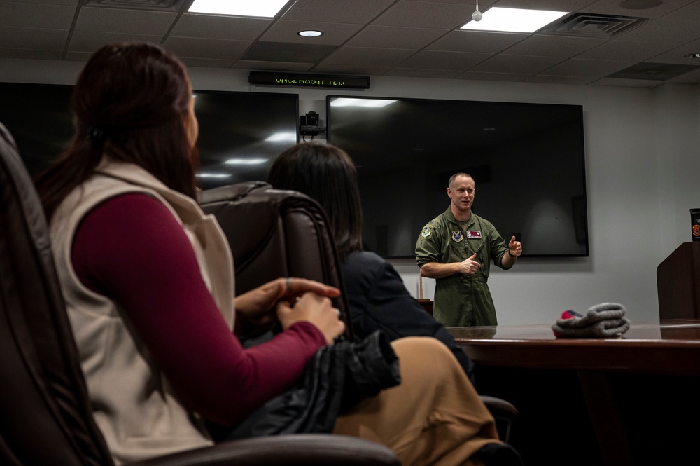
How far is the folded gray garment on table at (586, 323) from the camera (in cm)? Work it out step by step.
Opposite edges: (552, 325), (630, 325)
Real size ≈ 22.7 cm
Size in the image = 630 − 552 = 78 px
Focal length ≈ 760 px
Depth = focal length × real size ÷ size in the image = 760 × 22.7 ÷ 78 = 221.2 cm
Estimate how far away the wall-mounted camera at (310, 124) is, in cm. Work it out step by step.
Opposite edges: (298, 130), (319, 121)
Real size ≈ 18.7 cm
Size in the image = √((319 − 298)² + (130 − 121)²) = 23 px
Depth = focal length × real size ÷ size in the image = 760 × 18.7 ÷ 23 = 617.9 cm
